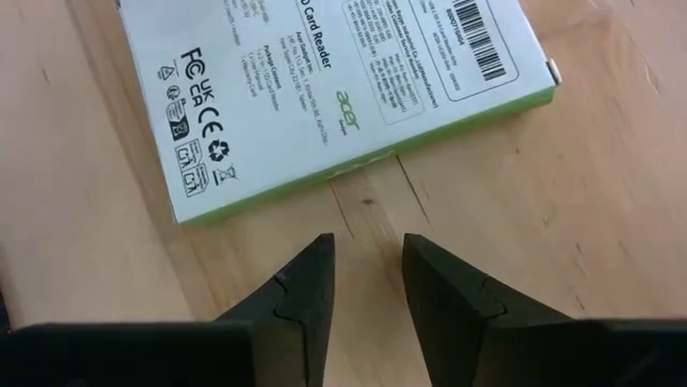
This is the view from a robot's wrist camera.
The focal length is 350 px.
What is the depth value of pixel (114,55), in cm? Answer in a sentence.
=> The range from the camera to pixel (114,55) is 12.7 centimeters.
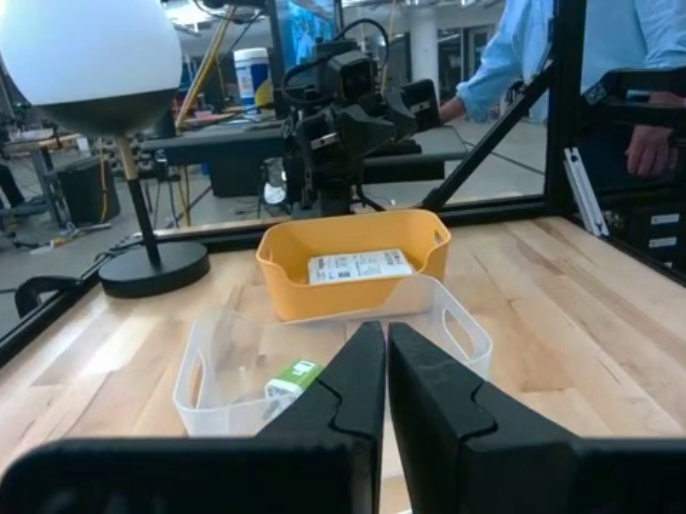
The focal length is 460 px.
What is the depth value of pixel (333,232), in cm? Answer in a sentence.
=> The range from the camera to pixel (333,232) is 57.9 centimeters.
